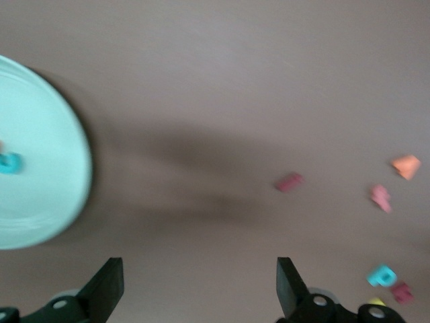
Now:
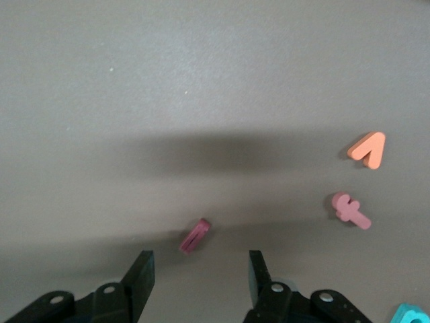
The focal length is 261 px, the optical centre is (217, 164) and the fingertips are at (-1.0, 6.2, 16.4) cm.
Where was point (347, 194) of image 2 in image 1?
[383, 187]
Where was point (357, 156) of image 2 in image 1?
[396, 167]
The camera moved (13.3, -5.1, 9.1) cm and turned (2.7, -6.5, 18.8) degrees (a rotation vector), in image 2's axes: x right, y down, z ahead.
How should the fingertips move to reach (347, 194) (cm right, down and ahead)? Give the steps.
Same point in image 1: (383, 187)
Lens distortion: small
Corrected for the turn = (383, 187) rotated by (-2.7, 6.5, -18.8) degrees = (428, 137)
Disparity in x = 428 - 347 = 81 px
Pixels from centre = 428 - 217 = 211 px
Depth = (focal length * move right - pixels from centre * move ahead) / disparity = (261 * 13.3 - 211 * 9.1) / 81 = (3471.3 - 1920.1) / 81 = 1551.2 / 81 = 19.2 cm
Right of the camera = (x - centre x) * depth / focal length = (347 - 217) * 19.2 / 261 = 9.6 cm
Down from the camera = (y - centre y) * depth / focal length = (194 - 164) * 19.2 / 261 = 2.2 cm
From the fingertips = (right, down, depth) - fingertips = (9.6, 2.2, 19.2) - (-1.0, 6.2, 16.4) = (10.6, -4.0, 2.8) cm
Would the fingertips close on that exact spot? no
